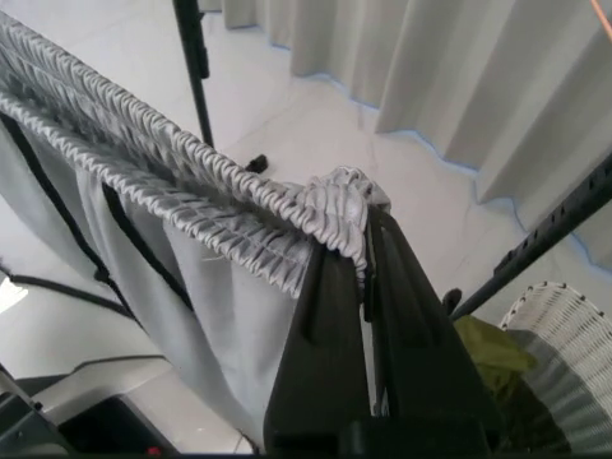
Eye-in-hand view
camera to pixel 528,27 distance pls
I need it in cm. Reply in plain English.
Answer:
The z-distance from the camera to pixel 528,27 is 98 centimetres.
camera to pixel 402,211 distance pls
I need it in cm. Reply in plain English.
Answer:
The z-distance from the camera to pixel 402,211 is 131 centimetres.
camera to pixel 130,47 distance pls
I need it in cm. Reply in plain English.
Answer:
The z-distance from the camera to pixel 130,47 is 163 centimetres.
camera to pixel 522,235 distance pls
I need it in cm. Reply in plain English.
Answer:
The z-distance from the camera to pixel 522,235 is 129 centimetres.
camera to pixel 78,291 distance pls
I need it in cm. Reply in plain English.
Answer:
The z-distance from the camera to pixel 78,291 is 111 centimetres.
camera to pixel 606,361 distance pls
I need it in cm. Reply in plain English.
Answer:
The z-distance from the camera to pixel 606,361 is 69 centimetres.
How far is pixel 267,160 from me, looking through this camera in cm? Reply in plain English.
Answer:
The distance between the lens and pixel 267,160 is 138 centimetres.
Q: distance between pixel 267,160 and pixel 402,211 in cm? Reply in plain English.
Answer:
Measured point to point, pixel 267,160 and pixel 402,211 are 48 centimetres apart.
